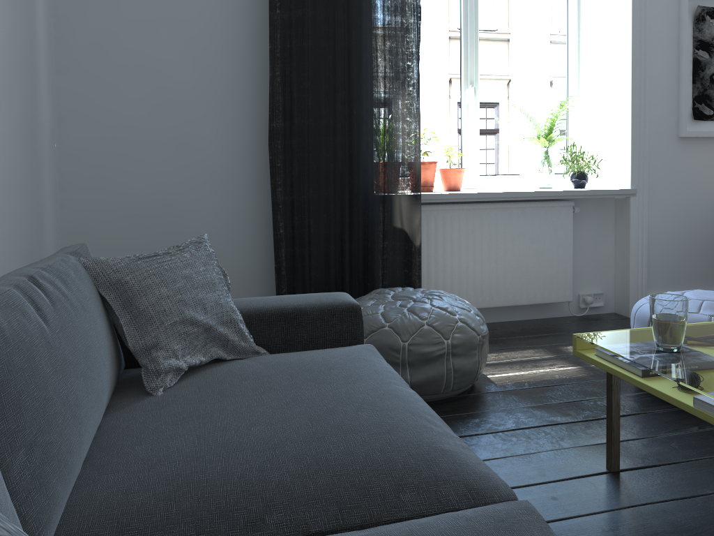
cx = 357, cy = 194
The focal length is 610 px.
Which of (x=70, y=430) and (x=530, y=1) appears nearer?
(x=70, y=430)

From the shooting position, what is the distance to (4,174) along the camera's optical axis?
2140mm

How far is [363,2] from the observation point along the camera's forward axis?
3082mm

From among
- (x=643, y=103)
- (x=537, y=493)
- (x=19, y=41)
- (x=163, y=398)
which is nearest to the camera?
(x=163, y=398)

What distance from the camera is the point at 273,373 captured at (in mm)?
1570

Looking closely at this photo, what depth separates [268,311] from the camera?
6.17ft

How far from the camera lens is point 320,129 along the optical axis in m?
3.04

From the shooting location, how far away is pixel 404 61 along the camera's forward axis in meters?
3.14

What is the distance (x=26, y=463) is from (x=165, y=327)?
0.66 meters

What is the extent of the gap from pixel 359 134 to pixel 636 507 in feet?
6.57

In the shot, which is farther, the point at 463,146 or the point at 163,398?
the point at 463,146

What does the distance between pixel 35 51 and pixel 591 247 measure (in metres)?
3.14

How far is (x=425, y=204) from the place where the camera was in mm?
3416

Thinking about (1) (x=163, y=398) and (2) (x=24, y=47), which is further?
(2) (x=24, y=47)

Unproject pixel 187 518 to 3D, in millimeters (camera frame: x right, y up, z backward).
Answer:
(-266, -506, -962)

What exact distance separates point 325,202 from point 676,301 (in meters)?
1.76

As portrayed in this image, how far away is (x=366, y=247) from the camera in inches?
123

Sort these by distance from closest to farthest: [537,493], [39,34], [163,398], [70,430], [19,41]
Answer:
[70,430]
[163,398]
[537,493]
[19,41]
[39,34]

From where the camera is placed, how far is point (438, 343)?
2321mm

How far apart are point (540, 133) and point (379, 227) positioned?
1349 mm

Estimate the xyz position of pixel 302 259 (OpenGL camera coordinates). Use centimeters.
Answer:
(-27, -32, -300)

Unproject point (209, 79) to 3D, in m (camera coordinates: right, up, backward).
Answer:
(-0.73, 0.57, -3.04)

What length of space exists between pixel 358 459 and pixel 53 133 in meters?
2.37
